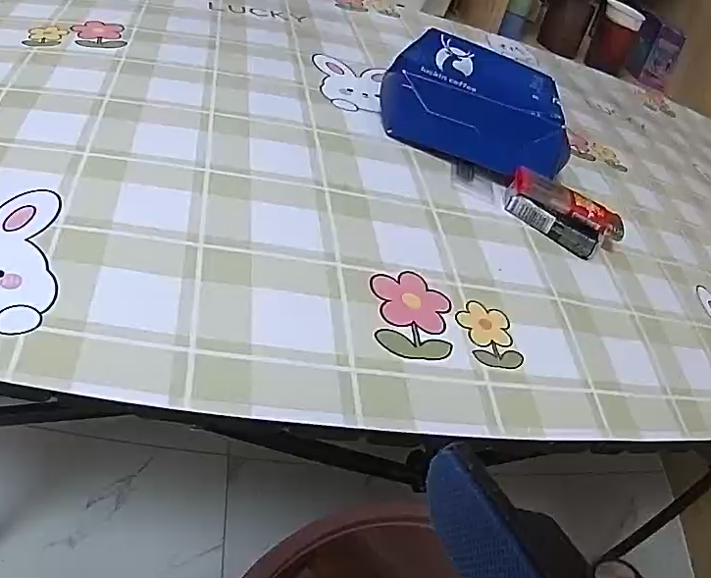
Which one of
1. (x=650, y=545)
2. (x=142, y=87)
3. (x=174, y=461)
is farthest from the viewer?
(x=650, y=545)

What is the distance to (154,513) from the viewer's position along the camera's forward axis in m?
0.65

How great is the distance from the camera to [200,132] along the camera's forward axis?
0.34 metres

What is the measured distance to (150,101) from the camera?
34.6cm

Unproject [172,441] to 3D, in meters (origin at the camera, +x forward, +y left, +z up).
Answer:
(0.723, 0.226, -0.195)

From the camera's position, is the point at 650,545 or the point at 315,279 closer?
the point at 315,279

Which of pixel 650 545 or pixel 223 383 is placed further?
pixel 650 545

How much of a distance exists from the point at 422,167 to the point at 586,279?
0.415ft

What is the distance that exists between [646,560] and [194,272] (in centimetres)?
90.2

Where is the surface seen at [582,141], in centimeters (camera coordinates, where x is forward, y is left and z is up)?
(52.4, -21.7, 13.0)

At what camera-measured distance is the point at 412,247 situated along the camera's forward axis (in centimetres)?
32.0

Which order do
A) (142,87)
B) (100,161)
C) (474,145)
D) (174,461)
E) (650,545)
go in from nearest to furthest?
(100,161)
(142,87)
(474,145)
(174,461)
(650,545)

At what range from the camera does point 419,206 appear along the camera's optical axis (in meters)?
0.35

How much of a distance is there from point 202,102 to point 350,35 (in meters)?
0.22

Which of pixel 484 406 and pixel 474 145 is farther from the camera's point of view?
pixel 474 145

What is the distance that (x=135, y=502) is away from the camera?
64.7cm

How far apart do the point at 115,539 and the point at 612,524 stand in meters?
0.73

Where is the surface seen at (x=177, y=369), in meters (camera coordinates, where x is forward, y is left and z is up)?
(0.218, 0.066, -0.031)

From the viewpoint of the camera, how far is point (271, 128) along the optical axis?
1.187ft

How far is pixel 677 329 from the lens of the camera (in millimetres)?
359

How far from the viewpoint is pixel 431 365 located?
0.866 ft

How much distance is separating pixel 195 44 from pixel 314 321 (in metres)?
0.28

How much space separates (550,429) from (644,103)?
2.087 feet
